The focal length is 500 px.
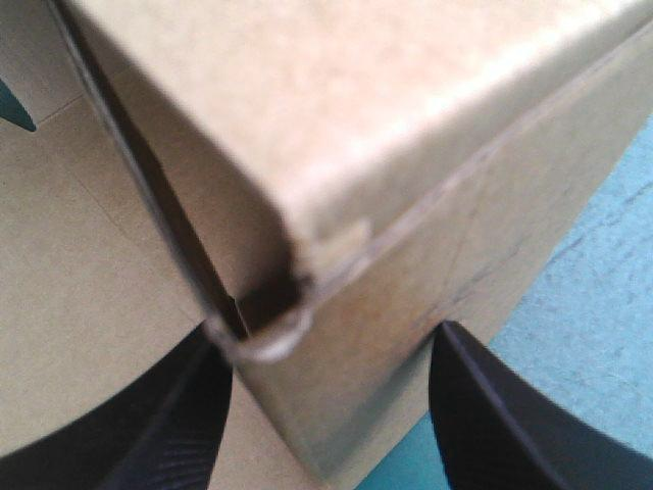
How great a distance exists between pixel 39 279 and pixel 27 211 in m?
0.033

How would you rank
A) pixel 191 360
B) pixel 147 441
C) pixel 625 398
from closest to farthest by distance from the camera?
pixel 147 441, pixel 191 360, pixel 625 398

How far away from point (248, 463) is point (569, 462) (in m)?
0.180

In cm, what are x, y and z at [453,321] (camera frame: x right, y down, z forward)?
(3.0, 2.4, 12.0)

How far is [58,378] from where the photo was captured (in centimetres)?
22.9

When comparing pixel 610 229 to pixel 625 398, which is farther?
pixel 610 229

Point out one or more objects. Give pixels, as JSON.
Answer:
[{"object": "box", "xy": [357, 121]}]

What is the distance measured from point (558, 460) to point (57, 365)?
0.742ft

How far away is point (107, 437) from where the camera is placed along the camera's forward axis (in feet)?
0.232

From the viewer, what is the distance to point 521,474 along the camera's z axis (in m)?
0.070

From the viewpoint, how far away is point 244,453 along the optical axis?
0.719 ft

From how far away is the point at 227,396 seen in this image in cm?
11.5

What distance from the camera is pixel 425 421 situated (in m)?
0.216

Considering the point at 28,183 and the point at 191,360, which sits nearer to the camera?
the point at 191,360

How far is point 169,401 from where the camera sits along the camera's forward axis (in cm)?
8.1

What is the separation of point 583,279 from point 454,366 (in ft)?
0.541

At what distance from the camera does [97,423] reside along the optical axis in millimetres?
75

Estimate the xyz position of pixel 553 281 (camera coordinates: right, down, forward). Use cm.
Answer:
(10.7, 2.8, 23.8)
